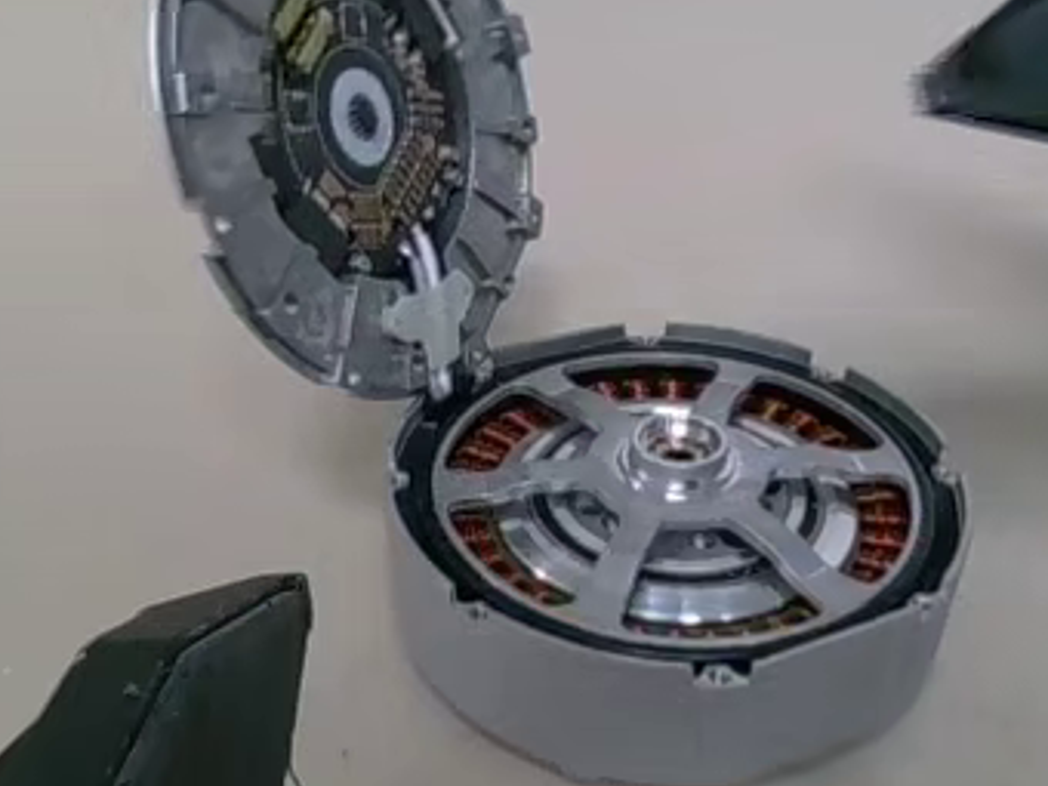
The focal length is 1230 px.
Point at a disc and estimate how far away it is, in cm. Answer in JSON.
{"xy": [679, 562], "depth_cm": 16.5}
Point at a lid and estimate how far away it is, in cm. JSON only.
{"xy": [337, 47], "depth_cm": 18.6}
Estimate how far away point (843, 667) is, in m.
0.15
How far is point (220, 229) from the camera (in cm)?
16.5
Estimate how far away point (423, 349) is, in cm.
19.9
